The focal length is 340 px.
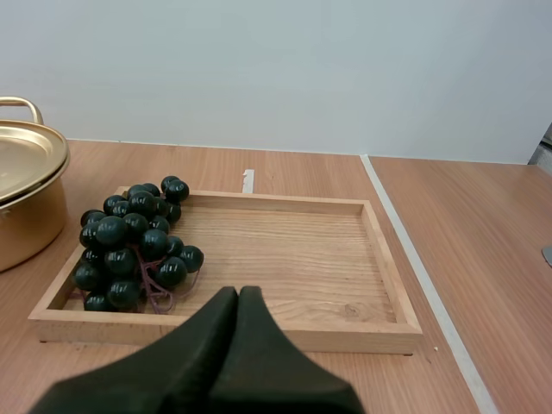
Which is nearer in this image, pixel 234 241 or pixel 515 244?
pixel 234 241

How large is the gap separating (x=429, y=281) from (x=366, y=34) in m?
0.292

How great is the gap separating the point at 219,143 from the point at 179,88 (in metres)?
0.089

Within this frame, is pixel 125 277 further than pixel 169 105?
No

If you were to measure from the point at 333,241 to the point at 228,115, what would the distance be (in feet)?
0.781

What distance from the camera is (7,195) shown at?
0.761 ft

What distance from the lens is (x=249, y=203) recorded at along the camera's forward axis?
34.3cm

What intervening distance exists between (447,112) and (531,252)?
8.40 inches

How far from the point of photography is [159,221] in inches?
10.43

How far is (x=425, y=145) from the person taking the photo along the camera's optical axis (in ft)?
1.580

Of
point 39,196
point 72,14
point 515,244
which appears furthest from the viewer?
point 72,14

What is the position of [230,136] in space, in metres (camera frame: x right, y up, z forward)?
(-0.067, 0.103, 0.469)

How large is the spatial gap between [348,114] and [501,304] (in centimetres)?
28.8

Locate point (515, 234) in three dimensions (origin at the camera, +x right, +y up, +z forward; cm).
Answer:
(25.8, -2.6, 36.0)

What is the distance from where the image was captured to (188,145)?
47.5 cm

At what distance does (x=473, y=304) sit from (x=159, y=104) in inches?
16.58

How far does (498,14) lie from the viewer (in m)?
0.385

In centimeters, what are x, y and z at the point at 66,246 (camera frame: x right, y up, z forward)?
(-19.1, -3.2, 29.9)

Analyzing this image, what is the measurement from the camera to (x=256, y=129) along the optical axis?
0.464m

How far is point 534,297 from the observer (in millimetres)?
288

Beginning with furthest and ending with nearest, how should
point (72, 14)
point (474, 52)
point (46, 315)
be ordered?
point (474, 52) → point (72, 14) → point (46, 315)

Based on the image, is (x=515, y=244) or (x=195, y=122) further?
(x=195, y=122)

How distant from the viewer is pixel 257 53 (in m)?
0.405
